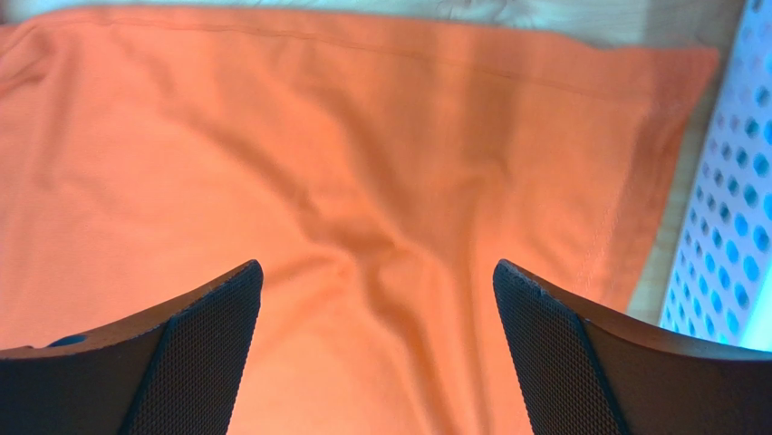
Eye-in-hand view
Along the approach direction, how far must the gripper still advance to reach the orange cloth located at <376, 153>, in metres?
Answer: Looks like 0.079 metres.
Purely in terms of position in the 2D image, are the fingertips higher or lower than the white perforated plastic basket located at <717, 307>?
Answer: The fingertips are higher in the 2D image.
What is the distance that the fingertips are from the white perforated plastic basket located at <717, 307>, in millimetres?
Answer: Looks like 141 millimetres.
